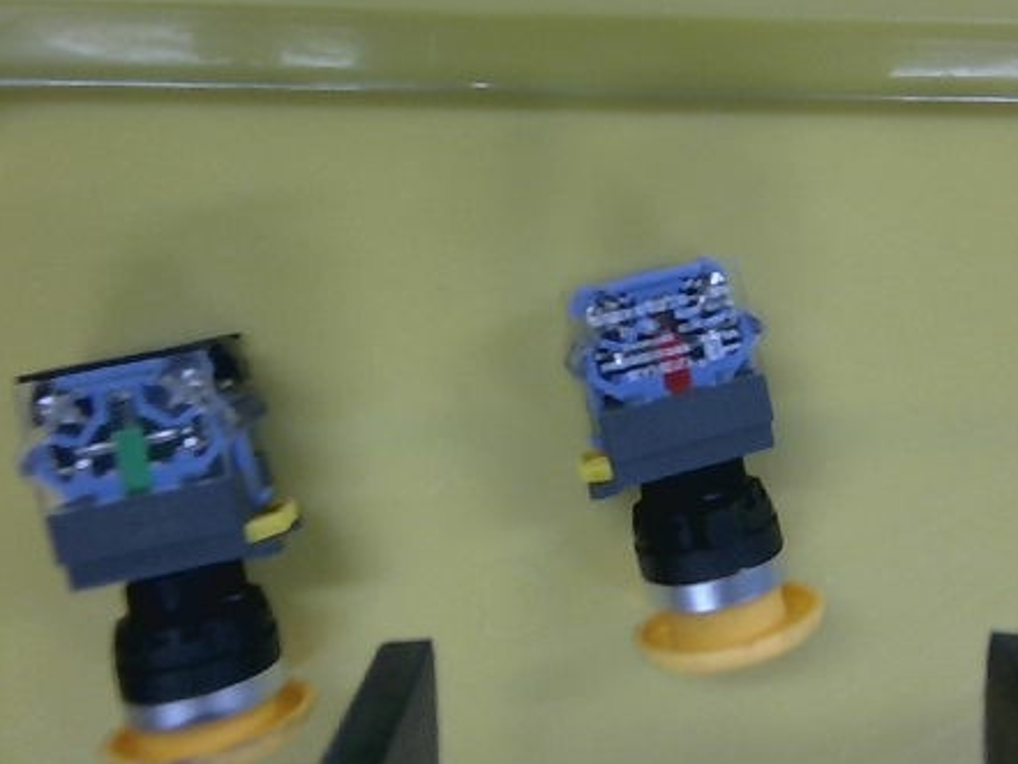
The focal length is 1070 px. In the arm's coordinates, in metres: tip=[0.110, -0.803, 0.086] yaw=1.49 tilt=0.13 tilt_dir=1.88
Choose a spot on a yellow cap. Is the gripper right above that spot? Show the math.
Yellow cap: at (744, 635)
Going straight down, the gripper lands at: (668, 599)
Gap right in the image ≈ 0.015 m
Gap up in the image ≈ -0.008 m
Image right, in the arm's axes = (cos(yaw), sin(yaw)) = (cos(1.49), sin(1.49)) = (0.081, 0.997)
Image up, in the arm's axes = (-sin(yaw), cos(yaw)) = (-0.997, 0.081)
Move = gap right × image right + gap up × image up = 0.015 × (0.081, 0.997) + (-0.008) × (-0.997, 0.081) = (0.009, 0.014) m
New position = tip + move = (0.110, -0.803) + (0.009, 0.014) = (0.119, -0.789) m
Distance to move = √(0.009² + 0.014²) = 0.017 m
Lined up (within 0.02 m)? 0.017 < 0.02, so yes
